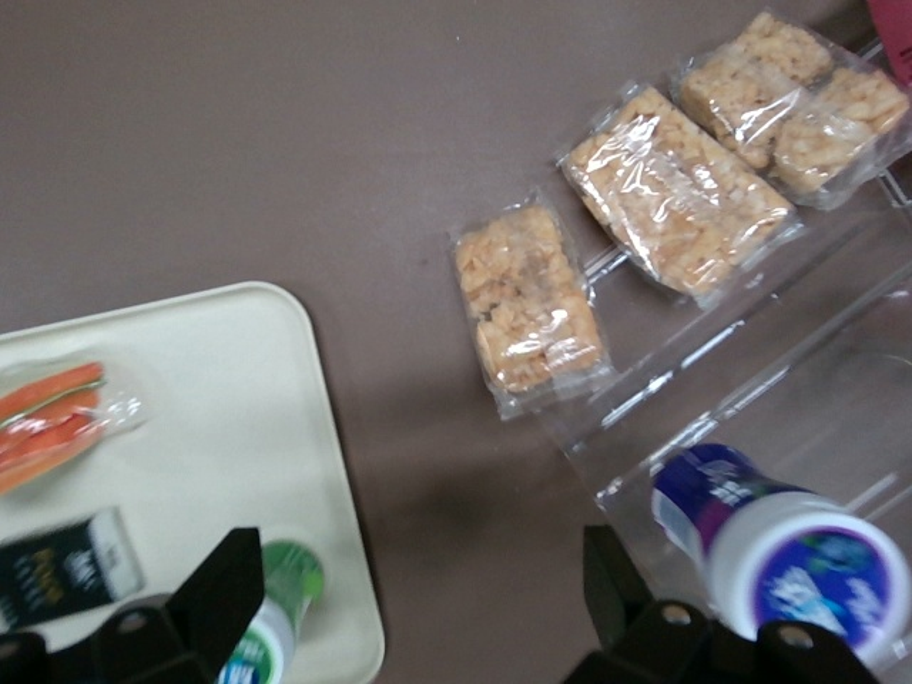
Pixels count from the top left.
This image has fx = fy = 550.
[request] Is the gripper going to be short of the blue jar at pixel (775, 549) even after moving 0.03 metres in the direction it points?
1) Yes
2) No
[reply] 2)
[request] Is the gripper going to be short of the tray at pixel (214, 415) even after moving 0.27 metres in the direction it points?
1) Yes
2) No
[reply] 2)
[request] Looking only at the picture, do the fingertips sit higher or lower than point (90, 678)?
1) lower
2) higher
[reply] 2)
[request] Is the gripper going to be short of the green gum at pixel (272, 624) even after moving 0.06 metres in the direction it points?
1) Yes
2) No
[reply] 1)
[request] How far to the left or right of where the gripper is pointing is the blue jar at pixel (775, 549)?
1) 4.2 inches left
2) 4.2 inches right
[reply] 2)
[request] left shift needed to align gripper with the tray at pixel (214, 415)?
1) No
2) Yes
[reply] 2)
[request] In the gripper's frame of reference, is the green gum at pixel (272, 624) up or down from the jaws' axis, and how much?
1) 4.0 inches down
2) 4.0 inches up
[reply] 1)
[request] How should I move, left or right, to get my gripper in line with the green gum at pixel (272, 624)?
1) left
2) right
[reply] 1)
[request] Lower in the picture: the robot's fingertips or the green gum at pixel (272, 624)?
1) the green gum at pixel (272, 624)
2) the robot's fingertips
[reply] 1)
